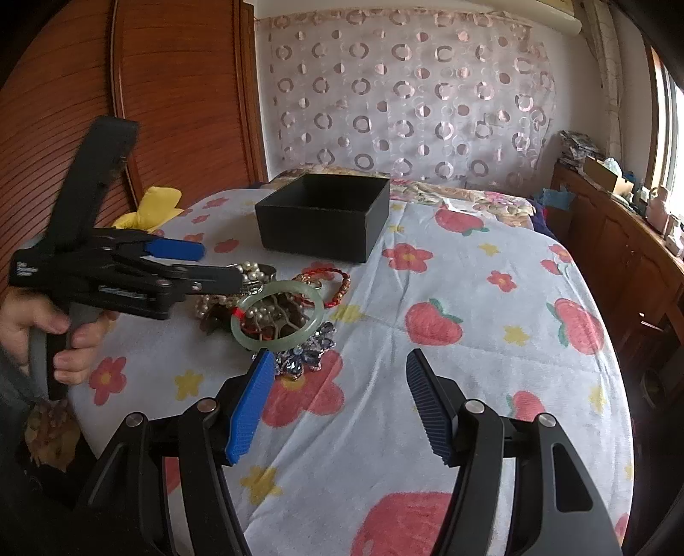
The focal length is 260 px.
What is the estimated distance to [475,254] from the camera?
0.279 metres

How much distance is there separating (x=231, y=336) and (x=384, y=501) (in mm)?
164

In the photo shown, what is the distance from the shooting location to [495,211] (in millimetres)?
1004

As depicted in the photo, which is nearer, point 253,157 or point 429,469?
point 429,469

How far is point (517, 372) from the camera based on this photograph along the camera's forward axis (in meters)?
0.158

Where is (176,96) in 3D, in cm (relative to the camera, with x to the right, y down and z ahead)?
(-63.2, -74.3, 65.6)

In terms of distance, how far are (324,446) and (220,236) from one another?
1.004 feet

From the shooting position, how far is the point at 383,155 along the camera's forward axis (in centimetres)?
187.8

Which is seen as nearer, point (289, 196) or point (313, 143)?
point (289, 196)

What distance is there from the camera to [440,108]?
1.497 metres

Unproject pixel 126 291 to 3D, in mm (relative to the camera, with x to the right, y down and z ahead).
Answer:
(-113, 2, 105)

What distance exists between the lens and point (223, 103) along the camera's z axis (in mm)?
910

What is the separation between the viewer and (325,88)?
63.81 inches

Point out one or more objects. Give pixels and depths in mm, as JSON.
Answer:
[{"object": "blue crystal brooch", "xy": [306, 355], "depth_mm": 171}]

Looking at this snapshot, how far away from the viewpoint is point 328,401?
0.511 feet

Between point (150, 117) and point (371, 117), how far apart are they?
159.7 cm

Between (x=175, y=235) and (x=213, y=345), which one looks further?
(x=175, y=235)

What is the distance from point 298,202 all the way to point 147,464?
348 mm
